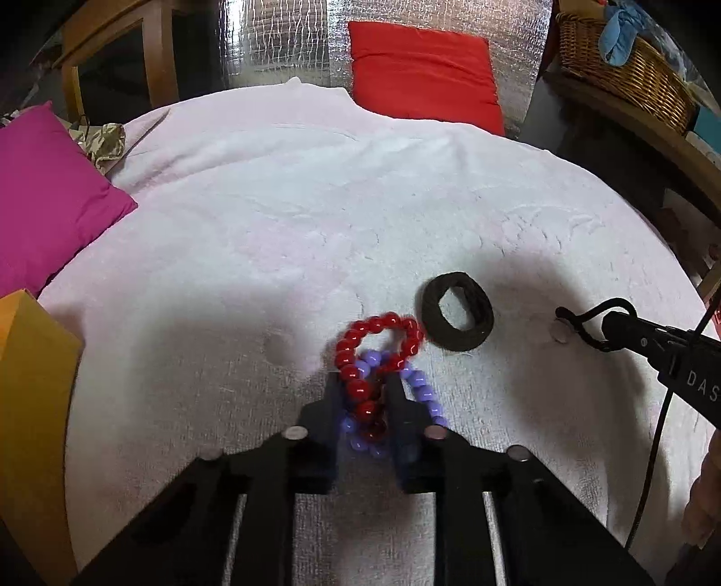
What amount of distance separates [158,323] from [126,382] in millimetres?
42

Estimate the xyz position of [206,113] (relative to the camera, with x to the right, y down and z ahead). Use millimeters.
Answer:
(-240, -306, 301)

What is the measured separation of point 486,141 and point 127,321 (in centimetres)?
53.5

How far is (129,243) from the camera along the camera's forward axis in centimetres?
18.9

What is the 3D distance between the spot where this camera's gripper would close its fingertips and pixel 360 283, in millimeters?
58

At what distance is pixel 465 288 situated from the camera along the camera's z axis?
0.158 m

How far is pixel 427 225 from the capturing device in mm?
197

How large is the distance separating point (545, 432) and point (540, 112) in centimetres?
107.7

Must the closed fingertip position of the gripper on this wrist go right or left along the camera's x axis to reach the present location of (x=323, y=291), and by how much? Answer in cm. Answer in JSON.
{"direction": "left", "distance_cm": 2.0}

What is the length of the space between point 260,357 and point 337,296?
0.178ft

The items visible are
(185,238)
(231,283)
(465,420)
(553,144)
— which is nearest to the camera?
(465,420)

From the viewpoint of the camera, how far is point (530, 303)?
0.514ft

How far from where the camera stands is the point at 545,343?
0.140 metres

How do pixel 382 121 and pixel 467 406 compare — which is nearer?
pixel 467 406

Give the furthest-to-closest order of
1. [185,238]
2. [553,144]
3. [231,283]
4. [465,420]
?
[553,144]
[185,238]
[231,283]
[465,420]

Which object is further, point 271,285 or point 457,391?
point 271,285

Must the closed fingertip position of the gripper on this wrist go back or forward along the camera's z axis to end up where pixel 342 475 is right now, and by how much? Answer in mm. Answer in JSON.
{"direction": "back", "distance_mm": 31}

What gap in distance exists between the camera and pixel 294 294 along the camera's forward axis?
15.4 cm

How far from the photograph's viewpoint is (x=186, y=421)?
10.5cm

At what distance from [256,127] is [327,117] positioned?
0.354 feet

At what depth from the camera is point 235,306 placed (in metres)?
0.146

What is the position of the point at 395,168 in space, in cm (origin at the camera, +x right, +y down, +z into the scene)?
(3.7, -14.7, 26.1)

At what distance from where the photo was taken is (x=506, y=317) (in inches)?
5.93

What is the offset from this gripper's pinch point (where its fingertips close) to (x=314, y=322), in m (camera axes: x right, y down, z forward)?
(-0.024, -0.028, 0.014)

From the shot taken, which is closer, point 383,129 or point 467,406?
point 467,406

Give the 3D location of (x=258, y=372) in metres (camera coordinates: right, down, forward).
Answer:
(-0.049, 0.030, 0.124)
